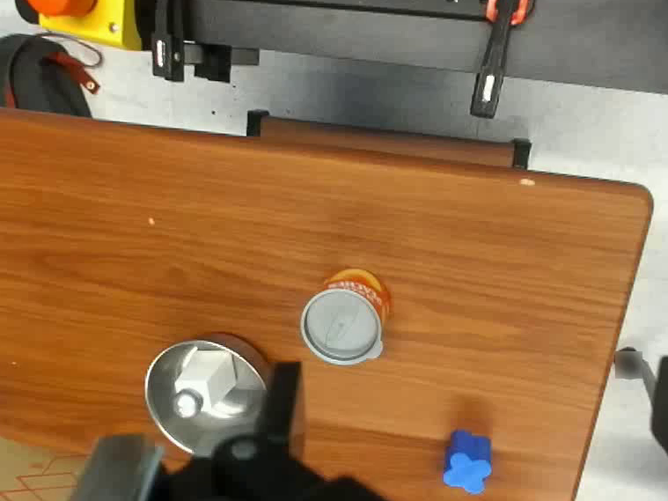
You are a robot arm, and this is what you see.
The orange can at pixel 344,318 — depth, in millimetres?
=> 517 millimetres
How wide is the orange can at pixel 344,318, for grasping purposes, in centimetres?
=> 6.5 centimetres
